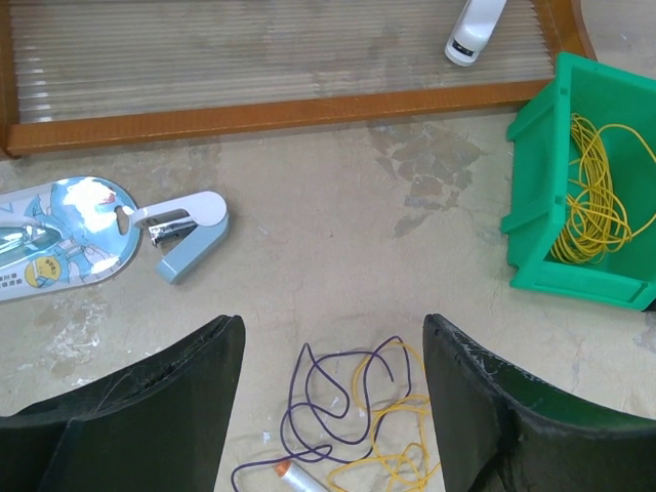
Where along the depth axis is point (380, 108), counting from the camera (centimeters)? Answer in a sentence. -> Point (380, 108) lies at roughly 35.9cm from the camera.
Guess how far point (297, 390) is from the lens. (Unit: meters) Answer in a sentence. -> Relative to the camera, point (297, 390) sits at a depth of 0.324m.
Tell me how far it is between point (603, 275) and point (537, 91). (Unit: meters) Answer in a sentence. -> The estimated distance from point (537, 91) to point (603, 275) is 0.174m.
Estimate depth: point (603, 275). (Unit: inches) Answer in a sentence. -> Point (603, 275) has a depth from the camera of 13.0in.
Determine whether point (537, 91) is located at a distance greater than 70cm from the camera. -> No
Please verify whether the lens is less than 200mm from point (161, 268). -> No
